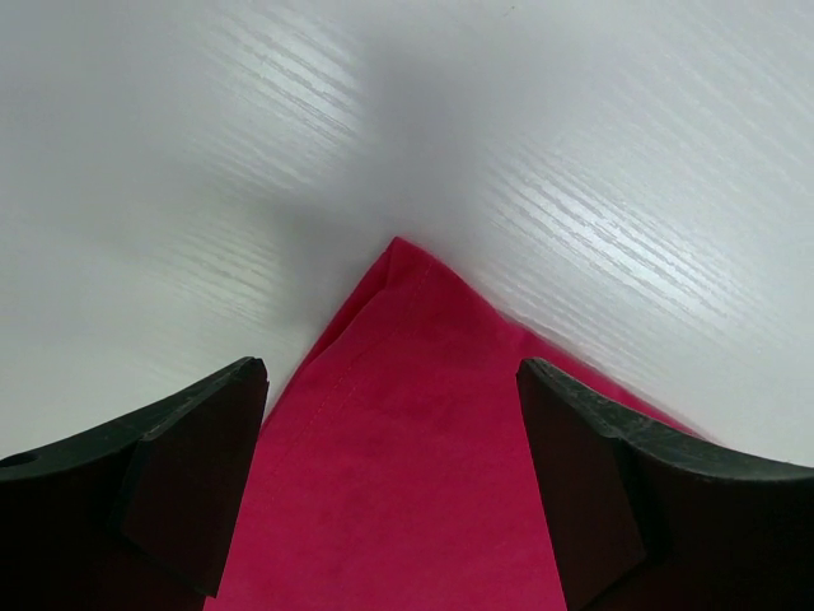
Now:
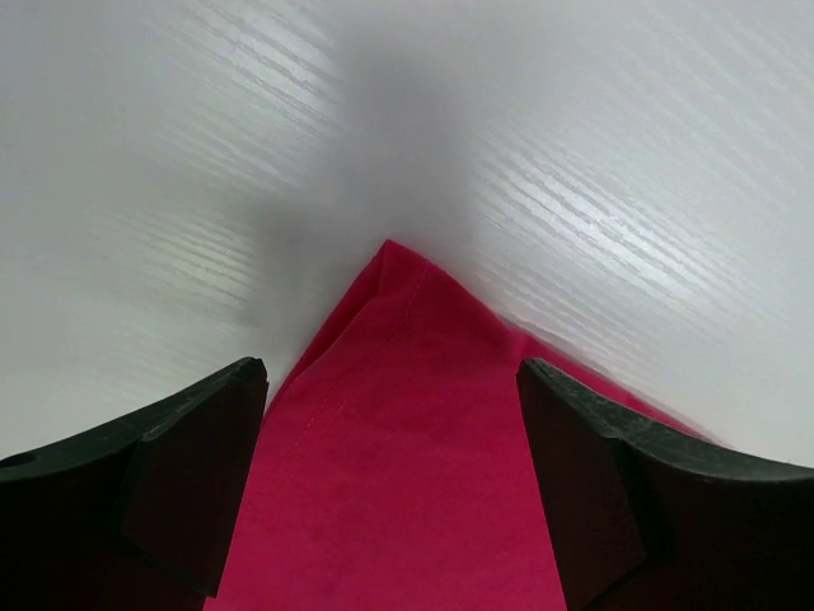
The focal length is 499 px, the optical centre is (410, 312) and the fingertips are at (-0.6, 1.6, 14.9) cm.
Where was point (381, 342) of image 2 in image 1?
[388, 332]
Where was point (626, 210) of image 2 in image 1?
[619, 214]
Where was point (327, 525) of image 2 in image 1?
[335, 508]
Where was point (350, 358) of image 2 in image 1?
[359, 346]
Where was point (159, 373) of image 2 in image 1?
[186, 358]
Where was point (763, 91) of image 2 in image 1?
[748, 104]
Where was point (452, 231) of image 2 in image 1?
[456, 230]
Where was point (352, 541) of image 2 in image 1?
[359, 525]
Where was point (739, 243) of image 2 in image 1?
[728, 247]
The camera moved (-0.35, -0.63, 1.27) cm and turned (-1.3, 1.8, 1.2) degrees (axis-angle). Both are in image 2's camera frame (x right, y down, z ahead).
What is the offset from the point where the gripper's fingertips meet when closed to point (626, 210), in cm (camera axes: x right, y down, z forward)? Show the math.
Match in image 1: (619, 214)
Lens distortion: small
With the camera's turn undone = (619, 214) rotated by (1.3, -1.8, -1.2) degrees = (600, 199)
Disparity in x = 600 - 626 = -26 px
Pixels from centre = 600 - 410 = 190 px
Depth = (focal length * move right - pixels from centre * move ahead) / disparity = (499 * (-0.35) - 190 * 1.27) / (-26) = (-174.65 - 241.3) / (-26) = -415.95 / (-26) = 16.0 cm
Right of the camera = (x - centre x) * depth / focal length = (626 - 410) * 16.0 / 499 = 6.9 cm
Down from the camera = (y - centre y) * depth / focal length = (210 - 312) * 16.0 / 499 = -3.3 cm
Offset = (right, down, depth) - fingertips = (6.9, -3.3, 16.0) - (-0.6, 1.6, 14.9) = (7.5, -4.9, 1.1) cm
Between the fingers? no
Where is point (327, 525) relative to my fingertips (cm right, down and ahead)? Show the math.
Match in image 1: (335, 508)
Lens distortion: small
With the camera's turn undone = (335, 508) rotated by (1.3, -1.8, -1.2) degrees = (324, 498)
Disparity in y = 498 - 525 = -27 px
Pixels from centre = 498 - 312 = 186 px
Depth = (focal length * move down - pixels from centre * move ahead) / disparity = (499 * (-0.63) - 186 * 1.27) / (-27) = (-314.37 - 236.22) / (-27) = -550.59 / (-27) = 20.4 cm
Right of the camera = (x - centre x) * depth / focal length = (327 - 410) * 20.4 / 499 = -3.4 cm
Down from the camera = (y - centre y) * depth / focal length = (525 - 312) * 20.4 / 499 = 8.7 cm
Offset = (right, down, depth) - fingertips = (-3.4, 8.7, 20.4) - (-0.6, 1.6, 14.9) = (-2.8, 7.1, 5.5) cm
Between the fingers? no
